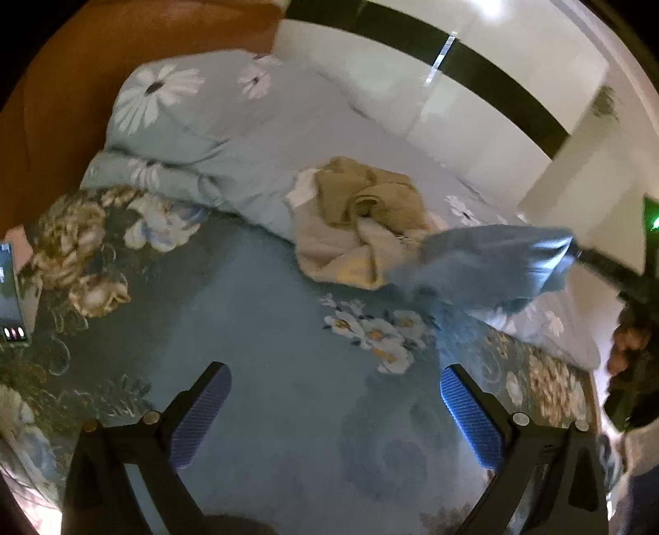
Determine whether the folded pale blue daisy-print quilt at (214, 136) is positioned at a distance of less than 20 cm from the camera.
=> no
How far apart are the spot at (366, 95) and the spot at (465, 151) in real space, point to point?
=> ~57.9 cm
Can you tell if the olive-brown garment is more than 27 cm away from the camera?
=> yes
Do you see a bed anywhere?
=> yes
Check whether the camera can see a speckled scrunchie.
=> no
